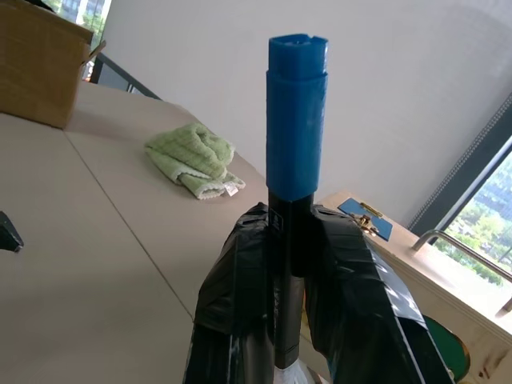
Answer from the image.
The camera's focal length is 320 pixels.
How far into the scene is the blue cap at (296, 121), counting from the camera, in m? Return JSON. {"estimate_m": 0.070}
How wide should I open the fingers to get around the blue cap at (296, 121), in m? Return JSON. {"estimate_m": 0.013}
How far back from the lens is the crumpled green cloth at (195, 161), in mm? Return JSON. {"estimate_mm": 463}
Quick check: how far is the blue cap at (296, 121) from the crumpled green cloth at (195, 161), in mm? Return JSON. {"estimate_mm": 405}
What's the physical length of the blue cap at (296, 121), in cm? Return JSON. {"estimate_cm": 3.7}
